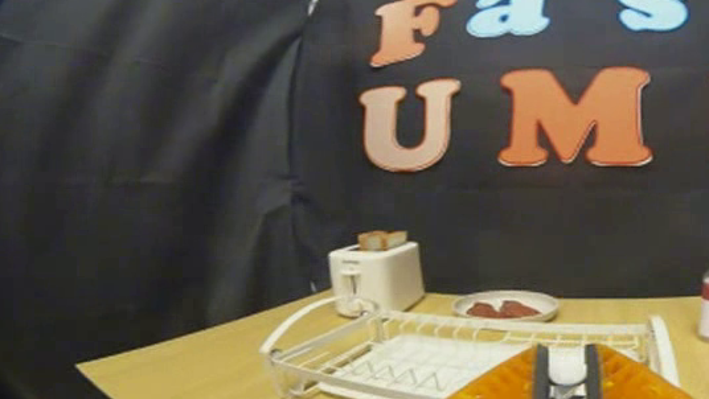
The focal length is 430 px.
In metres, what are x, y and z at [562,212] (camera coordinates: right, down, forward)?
(0.431, 0.031, 0.827)

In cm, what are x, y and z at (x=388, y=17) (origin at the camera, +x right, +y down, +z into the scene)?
(5.0, -56.3, 110.7)

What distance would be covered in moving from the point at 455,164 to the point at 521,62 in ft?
1.02

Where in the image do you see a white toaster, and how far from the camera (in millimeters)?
(376, 274), 784 millimeters

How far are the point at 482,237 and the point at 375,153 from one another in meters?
0.36

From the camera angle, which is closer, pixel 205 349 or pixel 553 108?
pixel 205 349

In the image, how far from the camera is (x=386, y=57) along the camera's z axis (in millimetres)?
1094

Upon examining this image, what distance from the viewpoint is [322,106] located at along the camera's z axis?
3.905 feet

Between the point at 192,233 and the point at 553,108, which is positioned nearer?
the point at 553,108

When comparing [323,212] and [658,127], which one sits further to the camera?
[323,212]

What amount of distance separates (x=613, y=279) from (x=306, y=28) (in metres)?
1.18

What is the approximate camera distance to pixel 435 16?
3.367 ft

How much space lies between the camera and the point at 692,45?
0.67 m

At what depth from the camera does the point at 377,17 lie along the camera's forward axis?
1.13 m

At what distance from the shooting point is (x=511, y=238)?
34.98 inches

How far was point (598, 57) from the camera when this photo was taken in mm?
792

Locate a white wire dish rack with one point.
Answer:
[397, 354]

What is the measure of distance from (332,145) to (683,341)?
0.96 m

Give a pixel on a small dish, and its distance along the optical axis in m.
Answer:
[504, 305], 0.798 m

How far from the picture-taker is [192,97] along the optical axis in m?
1.03
